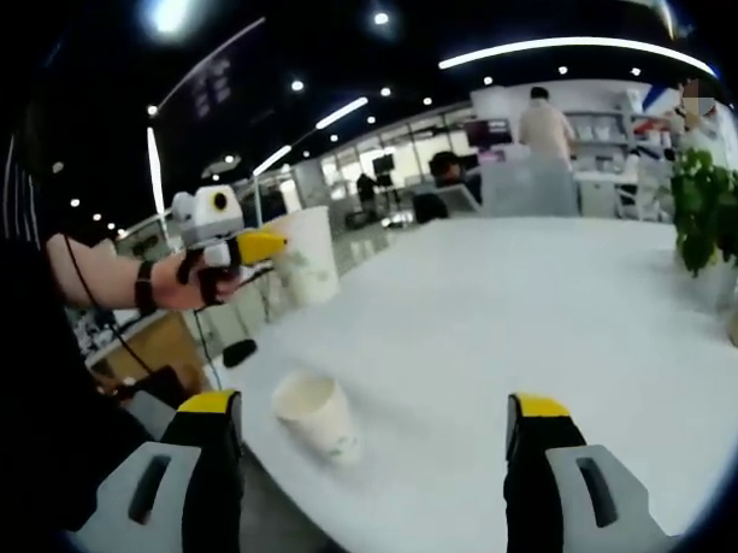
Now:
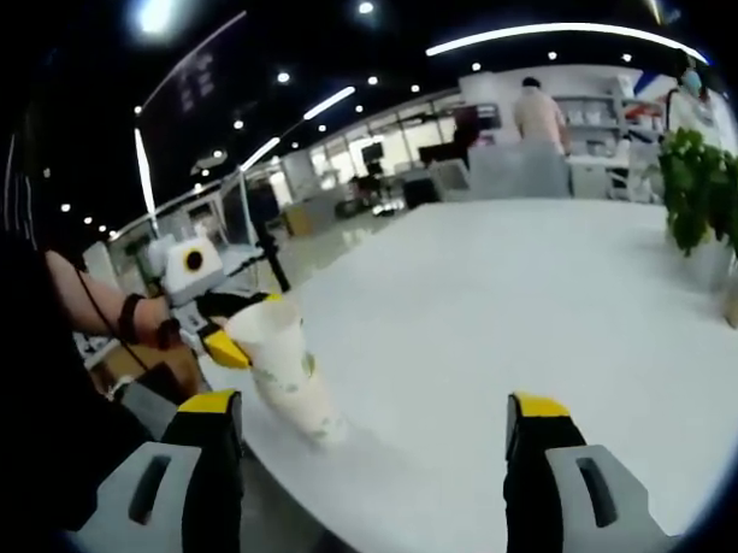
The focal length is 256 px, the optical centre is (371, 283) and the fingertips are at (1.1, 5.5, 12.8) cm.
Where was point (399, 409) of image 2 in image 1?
[406, 422]
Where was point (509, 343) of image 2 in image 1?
[517, 361]
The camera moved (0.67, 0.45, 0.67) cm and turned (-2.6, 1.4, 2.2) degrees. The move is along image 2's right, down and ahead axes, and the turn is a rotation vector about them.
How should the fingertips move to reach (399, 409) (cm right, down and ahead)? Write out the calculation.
In image 1: (406, 422)
Lens distortion: too large to triangulate
Estimated depth: about 28.6 cm
Right of the camera: about 3.4 cm
Down from the camera: about 15.4 cm
From the fingertips = (right, down, depth) - fingertips = (3.4, 15.4, 28.6) - (1.1, 5.5, 12.8) = (2.3, 9.9, 15.8) cm
Between the fingers? no
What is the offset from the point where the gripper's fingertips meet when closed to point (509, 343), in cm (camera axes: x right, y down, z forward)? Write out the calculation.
In image 1: (517, 361)
Lens distortion: too large to triangulate
Estimated depth: about 31.6 cm
Right of the camera: about 19.4 cm
Down from the camera: about 8.5 cm
From the fingertips = (right, down, depth) - fingertips = (19.4, 8.5, 31.6) - (1.1, 5.5, 12.8) = (18.3, 3.0, 18.8) cm
Between the fingers? no
